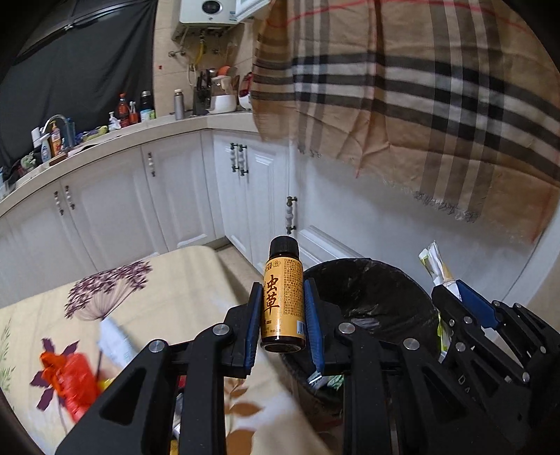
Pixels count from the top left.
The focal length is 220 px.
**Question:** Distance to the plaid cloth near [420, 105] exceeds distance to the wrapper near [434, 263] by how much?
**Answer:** 2.3 inches farther.

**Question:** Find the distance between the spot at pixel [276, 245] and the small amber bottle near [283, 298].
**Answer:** Somewhere around 1.5 inches.

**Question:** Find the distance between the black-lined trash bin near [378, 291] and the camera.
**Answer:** Depth: 15.5 inches.

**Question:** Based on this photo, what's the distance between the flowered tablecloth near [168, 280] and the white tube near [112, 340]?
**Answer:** ~4.6 inches

